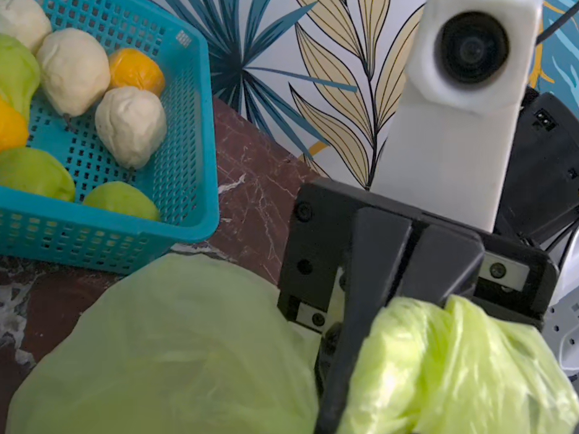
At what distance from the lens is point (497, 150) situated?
13.0 cm

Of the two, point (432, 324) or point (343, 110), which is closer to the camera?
point (432, 324)

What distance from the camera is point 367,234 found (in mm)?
136

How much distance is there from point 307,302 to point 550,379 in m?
0.095

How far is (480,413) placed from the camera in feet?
0.313

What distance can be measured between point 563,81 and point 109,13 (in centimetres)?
63.7

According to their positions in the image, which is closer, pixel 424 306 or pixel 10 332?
pixel 424 306

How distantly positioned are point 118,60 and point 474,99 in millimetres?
496

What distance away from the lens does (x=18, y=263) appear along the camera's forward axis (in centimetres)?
37.9

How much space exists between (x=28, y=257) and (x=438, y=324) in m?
0.373

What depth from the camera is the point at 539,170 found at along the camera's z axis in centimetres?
19.9

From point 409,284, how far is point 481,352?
0.026m

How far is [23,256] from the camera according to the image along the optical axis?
1.241ft

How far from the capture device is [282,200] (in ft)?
2.043

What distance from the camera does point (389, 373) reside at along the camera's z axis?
91mm

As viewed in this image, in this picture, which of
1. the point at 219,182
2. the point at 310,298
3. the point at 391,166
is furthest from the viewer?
the point at 219,182

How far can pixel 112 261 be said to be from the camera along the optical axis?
1.280ft

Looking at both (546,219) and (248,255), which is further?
(248,255)

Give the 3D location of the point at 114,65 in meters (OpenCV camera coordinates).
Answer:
(-0.203, -0.169, 0.521)

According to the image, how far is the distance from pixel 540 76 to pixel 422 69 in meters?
0.597

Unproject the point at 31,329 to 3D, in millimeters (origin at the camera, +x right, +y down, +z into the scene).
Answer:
(-197, 82, 350)

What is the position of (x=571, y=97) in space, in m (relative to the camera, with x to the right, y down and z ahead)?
(0.435, -0.172, 0.590)

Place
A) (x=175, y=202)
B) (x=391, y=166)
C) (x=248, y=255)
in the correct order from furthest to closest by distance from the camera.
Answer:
(x=248, y=255)
(x=175, y=202)
(x=391, y=166)
